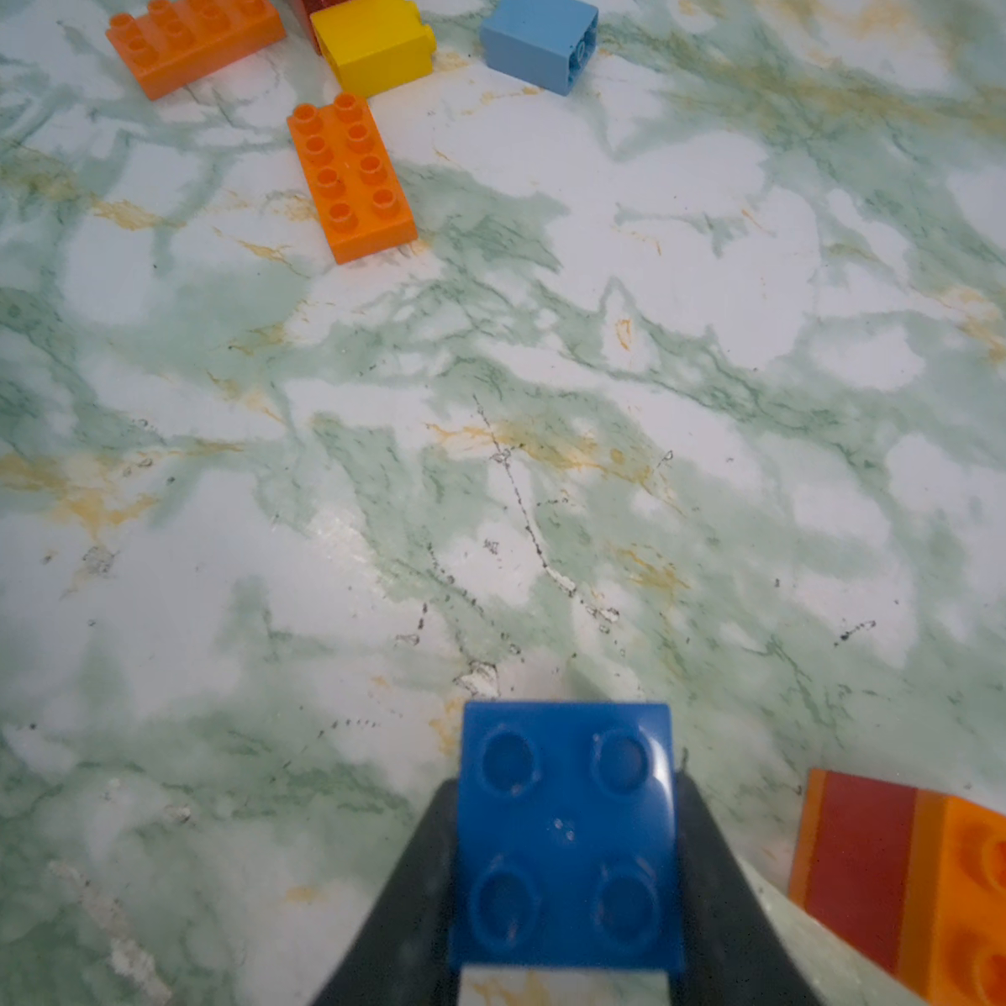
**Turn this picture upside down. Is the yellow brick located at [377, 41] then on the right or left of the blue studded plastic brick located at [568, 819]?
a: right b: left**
a: right

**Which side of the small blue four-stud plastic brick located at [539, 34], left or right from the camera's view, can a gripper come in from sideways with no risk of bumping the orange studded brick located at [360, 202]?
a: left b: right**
b: right

